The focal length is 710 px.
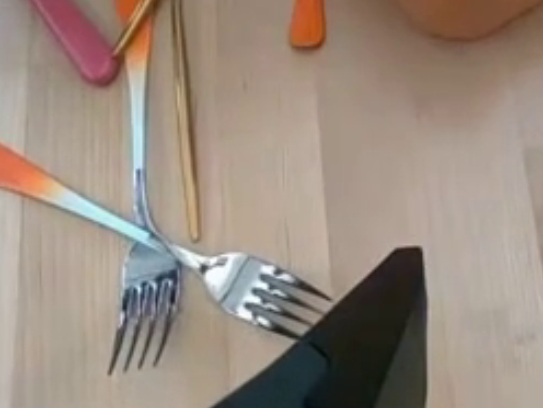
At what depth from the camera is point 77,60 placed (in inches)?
14.43

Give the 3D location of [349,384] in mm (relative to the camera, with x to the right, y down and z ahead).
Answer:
(7, 16, 66)

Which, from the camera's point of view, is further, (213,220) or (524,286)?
(213,220)

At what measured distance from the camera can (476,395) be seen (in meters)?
0.291

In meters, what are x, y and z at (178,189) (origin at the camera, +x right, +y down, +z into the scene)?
(-0.040, -0.007, 0.344)

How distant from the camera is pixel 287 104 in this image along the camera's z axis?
343 mm

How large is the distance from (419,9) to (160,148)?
0.449 feet

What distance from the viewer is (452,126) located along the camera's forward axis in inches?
12.66

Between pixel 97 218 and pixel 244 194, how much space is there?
66 millimetres

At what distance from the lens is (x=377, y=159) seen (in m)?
0.326

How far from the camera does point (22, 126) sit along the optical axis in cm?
37.1

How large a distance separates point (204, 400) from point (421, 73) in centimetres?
17.5

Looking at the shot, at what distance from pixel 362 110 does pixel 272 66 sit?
0.164 ft

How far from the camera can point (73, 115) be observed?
36.7 cm

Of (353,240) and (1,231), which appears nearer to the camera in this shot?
(353,240)

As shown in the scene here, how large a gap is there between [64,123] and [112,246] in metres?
0.067

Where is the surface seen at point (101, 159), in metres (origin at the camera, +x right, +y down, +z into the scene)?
(-0.076, -0.022, 0.357)

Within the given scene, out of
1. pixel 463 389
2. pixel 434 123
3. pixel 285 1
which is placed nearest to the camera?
pixel 463 389

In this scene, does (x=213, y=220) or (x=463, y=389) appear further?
(x=213, y=220)

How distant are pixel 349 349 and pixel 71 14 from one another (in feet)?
1.106

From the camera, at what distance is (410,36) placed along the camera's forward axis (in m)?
0.338

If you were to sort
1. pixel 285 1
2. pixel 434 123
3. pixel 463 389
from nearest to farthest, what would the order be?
pixel 463 389
pixel 434 123
pixel 285 1

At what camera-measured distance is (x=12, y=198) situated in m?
0.362
